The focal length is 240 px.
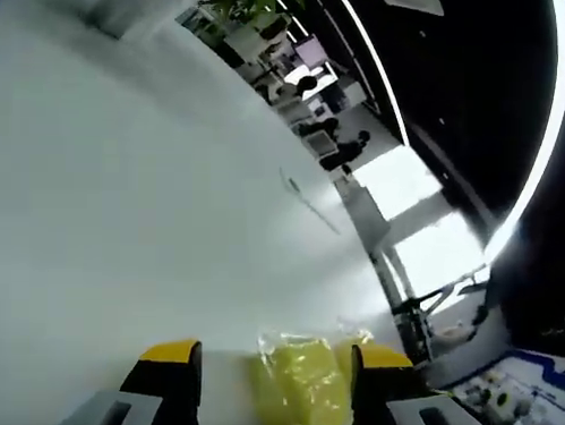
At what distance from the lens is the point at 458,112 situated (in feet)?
8.829

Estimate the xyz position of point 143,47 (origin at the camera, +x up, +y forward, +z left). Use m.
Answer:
(0.273, 0.268, 0.218)

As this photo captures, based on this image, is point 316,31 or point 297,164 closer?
point 297,164

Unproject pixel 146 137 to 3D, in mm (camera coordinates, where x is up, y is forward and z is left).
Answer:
(71, 188, 123)

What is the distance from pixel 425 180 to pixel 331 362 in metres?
5.581

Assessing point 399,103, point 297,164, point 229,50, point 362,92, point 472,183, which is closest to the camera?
point 297,164

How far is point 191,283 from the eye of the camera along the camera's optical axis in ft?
0.495

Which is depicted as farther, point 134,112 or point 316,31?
point 316,31

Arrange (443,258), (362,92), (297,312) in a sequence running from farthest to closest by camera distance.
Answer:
(362,92) > (443,258) > (297,312)

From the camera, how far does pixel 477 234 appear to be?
3640 millimetres

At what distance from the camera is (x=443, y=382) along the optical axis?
271.9 centimetres

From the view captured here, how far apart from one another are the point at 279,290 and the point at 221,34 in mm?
2960

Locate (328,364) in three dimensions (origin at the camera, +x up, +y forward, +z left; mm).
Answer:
(-117, 157, -37)

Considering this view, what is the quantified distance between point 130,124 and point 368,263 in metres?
0.938

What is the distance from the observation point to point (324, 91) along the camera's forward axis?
10.842ft

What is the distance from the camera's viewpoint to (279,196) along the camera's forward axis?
1.321ft

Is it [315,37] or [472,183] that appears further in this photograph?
[472,183]

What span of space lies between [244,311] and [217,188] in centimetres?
13.2

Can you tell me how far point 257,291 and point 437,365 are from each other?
4.692 meters

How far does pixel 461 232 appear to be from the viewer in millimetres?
3863

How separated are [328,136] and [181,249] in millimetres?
3145

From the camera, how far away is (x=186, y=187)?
8.03 inches

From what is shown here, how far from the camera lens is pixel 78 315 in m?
0.073
